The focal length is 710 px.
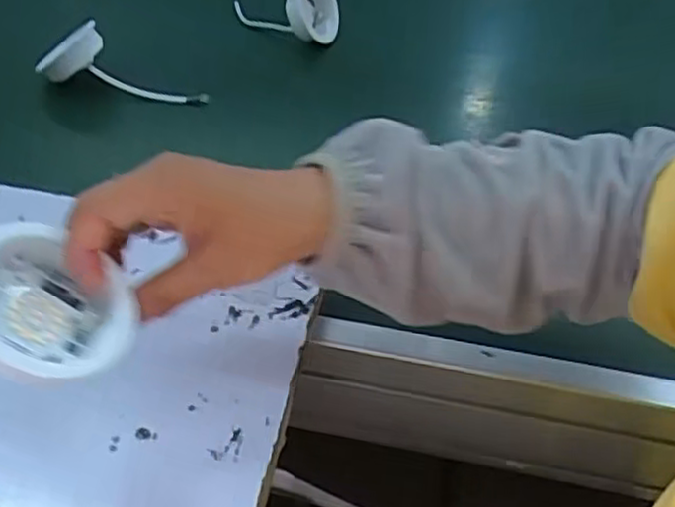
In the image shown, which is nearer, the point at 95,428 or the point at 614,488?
the point at 95,428

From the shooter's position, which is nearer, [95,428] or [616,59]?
[95,428]

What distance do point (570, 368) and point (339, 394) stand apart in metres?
0.17

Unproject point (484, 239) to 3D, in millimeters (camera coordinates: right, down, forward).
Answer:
(74, -7, 360)

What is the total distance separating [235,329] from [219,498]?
110 mm

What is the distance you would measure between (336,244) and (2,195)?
297 mm

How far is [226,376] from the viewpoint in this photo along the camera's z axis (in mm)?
421

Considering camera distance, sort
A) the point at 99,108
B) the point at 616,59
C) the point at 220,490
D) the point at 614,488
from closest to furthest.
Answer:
1. the point at 220,490
2. the point at 614,488
3. the point at 99,108
4. the point at 616,59

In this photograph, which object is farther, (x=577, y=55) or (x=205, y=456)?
(x=577, y=55)

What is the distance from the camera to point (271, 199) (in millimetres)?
337

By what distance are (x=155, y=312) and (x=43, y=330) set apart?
0.05 m

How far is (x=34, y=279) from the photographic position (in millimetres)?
306

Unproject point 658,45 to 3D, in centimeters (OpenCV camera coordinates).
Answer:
(42.7, -27.6, 96.1)

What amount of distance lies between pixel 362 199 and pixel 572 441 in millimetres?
290

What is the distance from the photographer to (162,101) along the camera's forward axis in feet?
2.27

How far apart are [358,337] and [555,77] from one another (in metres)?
0.68

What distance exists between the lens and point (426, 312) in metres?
0.39

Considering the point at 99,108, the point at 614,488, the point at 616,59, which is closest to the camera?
the point at 614,488

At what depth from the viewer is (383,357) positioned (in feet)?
1.58

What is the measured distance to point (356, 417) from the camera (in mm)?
558

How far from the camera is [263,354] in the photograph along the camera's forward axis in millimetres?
434

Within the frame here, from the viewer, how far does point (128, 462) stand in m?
0.38

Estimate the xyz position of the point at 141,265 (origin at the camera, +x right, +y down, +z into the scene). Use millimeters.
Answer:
(-131, 8, 470)
